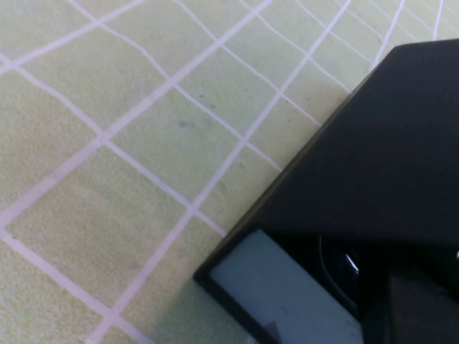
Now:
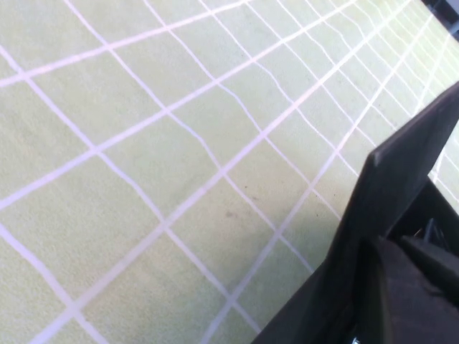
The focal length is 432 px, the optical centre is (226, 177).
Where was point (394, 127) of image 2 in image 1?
[373, 30]
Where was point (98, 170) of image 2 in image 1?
[16, 84]
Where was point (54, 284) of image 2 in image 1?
out of view
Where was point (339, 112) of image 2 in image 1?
[308, 17]
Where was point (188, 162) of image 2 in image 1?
[129, 73]
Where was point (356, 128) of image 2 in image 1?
[329, 32]
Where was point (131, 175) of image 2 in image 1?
[57, 89]
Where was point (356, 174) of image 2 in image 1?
[332, 77]
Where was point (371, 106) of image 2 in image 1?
[345, 10]
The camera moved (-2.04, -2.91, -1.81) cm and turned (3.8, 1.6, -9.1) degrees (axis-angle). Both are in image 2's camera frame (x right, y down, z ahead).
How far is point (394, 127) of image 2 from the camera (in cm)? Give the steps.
Match in image 1: (373, 30)
Lens distortion: small
Without the rotation = (373, 30) rotated by (-3.8, -1.6, 9.1) degrees = (376, 86)
Parallax in y = 86 - 127 = -41 px
Pixels from centre = 86 - 177 = -91 px
Depth = (focal length * move down - pixels from centre * move ahead) / parallax = (432 * (-2.91) - (-91) * (-1.81)) / (-41) = (-1257.12 - 164.71) / (-41) = -1421.83 / (-41) = 34.7 cm
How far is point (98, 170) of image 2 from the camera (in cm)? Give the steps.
Match in image 1: (16, 84)
Lens distortion: small
Without the rotation = (16, 84) rotated by (-3.8, -1.6, 9.1) degrees = (19, 80)
Parallax in y = 80 - 170 = -90 px
Pixels from centre = 80 - 177 = -97 px
Depth = (focal length * move down - pixels from centre * move ahead) / parallax = (432 * (-2.91) - (-97) * (-1.81)) / (-90) = (-1257.12 - 175.57) / (-90) = -1432.69 / (-90) = 15.9 cm
